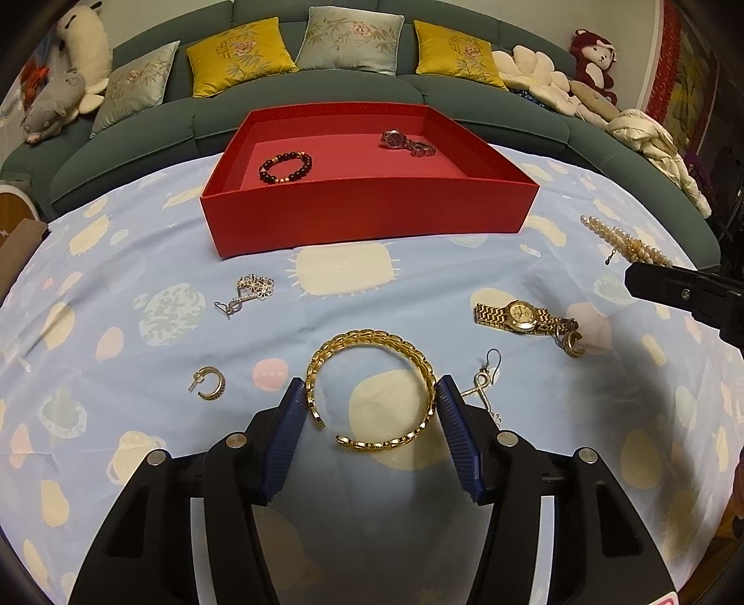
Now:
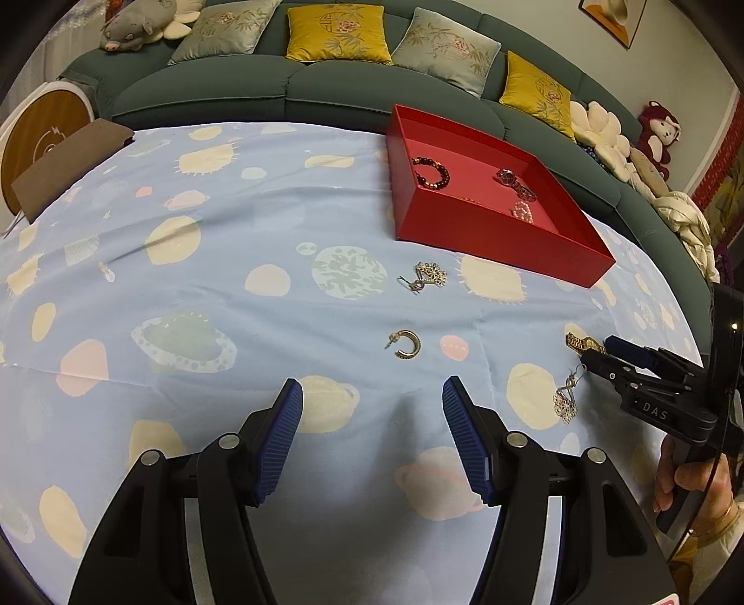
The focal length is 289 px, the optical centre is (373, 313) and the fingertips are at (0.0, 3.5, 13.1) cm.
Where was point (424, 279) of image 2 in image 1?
[242, 296]
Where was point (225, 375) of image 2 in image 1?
[82, 438]
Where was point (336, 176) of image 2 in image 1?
[180, 211]
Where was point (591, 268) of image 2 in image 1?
[510, 205]
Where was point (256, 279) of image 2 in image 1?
[102, 345]
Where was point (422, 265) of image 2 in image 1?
[242, 281]
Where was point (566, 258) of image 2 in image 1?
[464, 203]
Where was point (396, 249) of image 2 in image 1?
[221, 270]
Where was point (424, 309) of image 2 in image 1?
[234, 334]
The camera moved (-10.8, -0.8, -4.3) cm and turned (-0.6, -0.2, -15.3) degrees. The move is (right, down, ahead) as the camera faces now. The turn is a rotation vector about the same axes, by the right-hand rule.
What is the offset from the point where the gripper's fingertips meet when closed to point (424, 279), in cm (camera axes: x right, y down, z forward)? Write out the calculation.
Same point in image 1: (242, 296)
Lens distortion: small
Corrected for the turn = (242, 296) rotated by (0.6, 0.2, 15.3) degrees = (253, 259)
Shift in x = 253 - 424 = -171 px
Pixels from centre = 253 - 373 = -120 px
Depth = (focal length × move right - pixels from centre × move ahead) / shift = (289 × (-10.8) - (-120) × (-4.3)) / (-171) = (-3121.2 - 516) / (-171) = -3637.2 / (-171) = 21.3 cm
Right of the camera = (x - centre x) × depth / focal length = (424 - 373) × 21.3 / 289 = 3.8 cm
Down from the camera = (y - centre y) × depth / focal length = (279 - 313) × 21.3 / 289 = -2.5 cm
From the fingertips = (right, down, depth) - fingertips = (3.8, -2.5, 21.3) - (0.0, 3.5, 13.1) = (3.8, -6.0, 8.2) cm
Between the fingers? no
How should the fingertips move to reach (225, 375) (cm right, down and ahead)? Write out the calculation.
Same point in image 1: (82, 438)
Lens distortion: too large to triangulate
Depth by eye ≈ 13.3 cm
Right of the camera ≈ -7.7 cm
Down from the camera ≈ 3.2 cm
From the fingertips = (right, down, depth) - fingertips = (-7.7, 3.2, 13.3) - (0.0, 3.5, 13.1) = (-7.7, -0.3, 0.2) cm
Between the fingers? no
